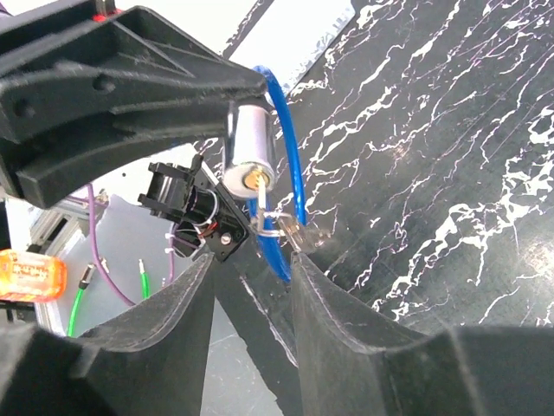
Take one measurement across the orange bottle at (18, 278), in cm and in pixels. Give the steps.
Physical size ≈ 10.5 cm
Edges: (17, 301), (21, 251)
Apparent size = √((21 - 17)² + (301 - 251)²) = 50 px
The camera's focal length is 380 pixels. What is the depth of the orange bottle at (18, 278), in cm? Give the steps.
Depth = focal length · physical size / apparent size = 380 · 10.5 / 50 = 79.8 cm
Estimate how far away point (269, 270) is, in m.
0.553
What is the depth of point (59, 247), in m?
0.940
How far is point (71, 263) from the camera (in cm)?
88.5
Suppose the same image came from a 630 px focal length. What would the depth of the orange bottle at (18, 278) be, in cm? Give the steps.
Depth = focal length · physical size / apparent size = 630 · 10.5 / 50 = 132.3 cm
